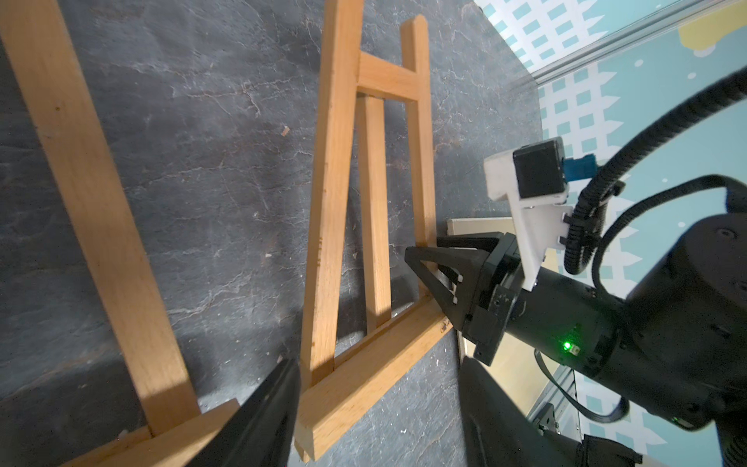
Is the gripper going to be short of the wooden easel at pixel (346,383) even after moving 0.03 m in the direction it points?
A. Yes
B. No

A

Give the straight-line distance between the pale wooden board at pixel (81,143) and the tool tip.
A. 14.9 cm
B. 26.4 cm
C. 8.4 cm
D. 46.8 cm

A

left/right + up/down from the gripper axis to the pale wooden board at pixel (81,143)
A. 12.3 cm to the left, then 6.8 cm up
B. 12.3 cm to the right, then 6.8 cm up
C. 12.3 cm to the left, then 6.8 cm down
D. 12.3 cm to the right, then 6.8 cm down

A

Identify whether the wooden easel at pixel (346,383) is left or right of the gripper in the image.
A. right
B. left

B

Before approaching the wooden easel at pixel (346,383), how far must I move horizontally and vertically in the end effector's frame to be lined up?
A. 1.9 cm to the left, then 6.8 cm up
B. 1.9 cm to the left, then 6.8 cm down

B

